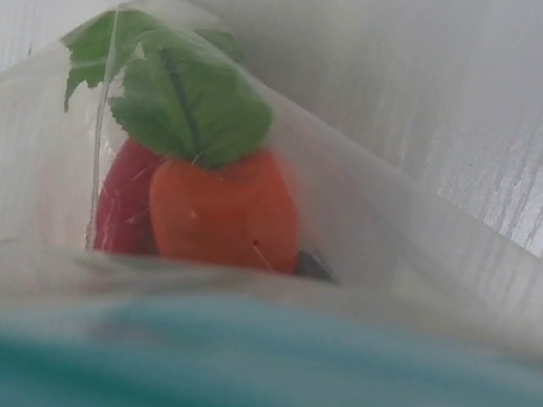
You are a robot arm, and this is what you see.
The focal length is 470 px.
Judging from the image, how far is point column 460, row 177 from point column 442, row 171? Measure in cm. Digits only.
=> 0.5
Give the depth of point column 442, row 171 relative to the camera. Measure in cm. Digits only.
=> 13.5
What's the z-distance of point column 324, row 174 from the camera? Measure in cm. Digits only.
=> 14.1
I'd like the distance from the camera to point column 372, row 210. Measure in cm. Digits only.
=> 14.0
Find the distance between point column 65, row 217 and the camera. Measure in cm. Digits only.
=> 16.7
